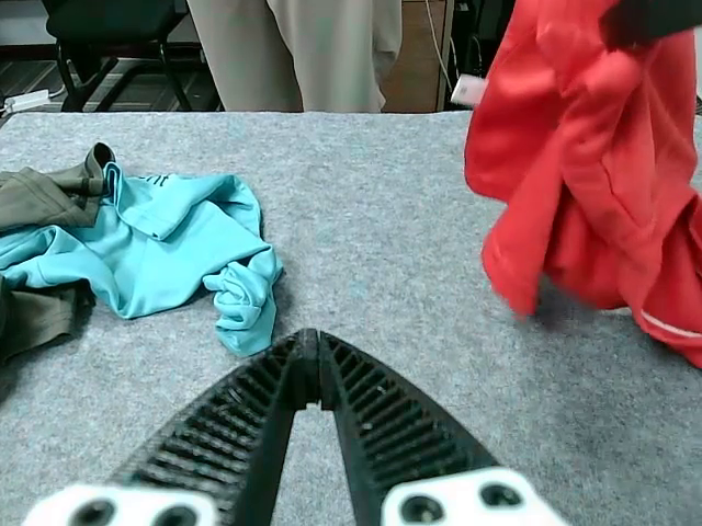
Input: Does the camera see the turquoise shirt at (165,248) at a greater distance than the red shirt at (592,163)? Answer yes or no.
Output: Yes
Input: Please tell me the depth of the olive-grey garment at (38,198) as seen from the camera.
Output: Around 41.9cm
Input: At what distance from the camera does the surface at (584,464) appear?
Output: Around 30.2cm
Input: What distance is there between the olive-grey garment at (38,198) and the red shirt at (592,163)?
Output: Around 41.4cm
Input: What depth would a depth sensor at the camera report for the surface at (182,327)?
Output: Around 39.6cm
